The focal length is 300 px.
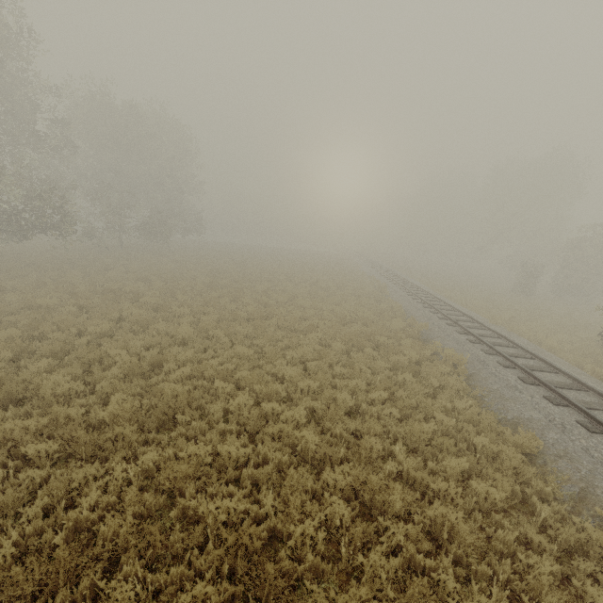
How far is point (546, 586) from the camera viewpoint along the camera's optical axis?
13.9 feet

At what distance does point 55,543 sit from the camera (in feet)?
14.9

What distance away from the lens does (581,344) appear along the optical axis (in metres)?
16.6

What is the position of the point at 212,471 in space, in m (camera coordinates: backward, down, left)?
(-5.92, 3.34, 1.75)

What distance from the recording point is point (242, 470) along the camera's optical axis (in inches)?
245

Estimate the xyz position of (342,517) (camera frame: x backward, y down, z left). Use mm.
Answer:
(-4957, 3555, -674)

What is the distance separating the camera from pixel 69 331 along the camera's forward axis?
34.4 feet

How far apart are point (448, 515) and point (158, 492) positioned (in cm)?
510

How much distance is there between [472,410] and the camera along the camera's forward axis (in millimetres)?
8320

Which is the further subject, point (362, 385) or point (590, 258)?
point (590, 258)

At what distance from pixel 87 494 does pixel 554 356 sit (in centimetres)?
1712

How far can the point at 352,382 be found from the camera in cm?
930

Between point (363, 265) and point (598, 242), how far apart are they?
929 inches

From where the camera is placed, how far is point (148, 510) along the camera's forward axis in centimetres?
505

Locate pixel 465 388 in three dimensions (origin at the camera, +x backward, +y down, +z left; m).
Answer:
(-9.96, 2.88, -5.43)

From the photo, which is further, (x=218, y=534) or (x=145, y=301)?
(x=145, y=301)

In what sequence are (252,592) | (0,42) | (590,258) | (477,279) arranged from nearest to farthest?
(252,592) → (0,42) → (590,258) → (477,279)

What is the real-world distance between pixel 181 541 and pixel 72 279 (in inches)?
723

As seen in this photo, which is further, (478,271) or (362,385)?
(478,271)

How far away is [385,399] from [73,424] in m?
8.01

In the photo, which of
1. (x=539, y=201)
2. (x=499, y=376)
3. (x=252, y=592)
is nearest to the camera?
(x=252, y=592)

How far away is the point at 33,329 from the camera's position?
10789mm
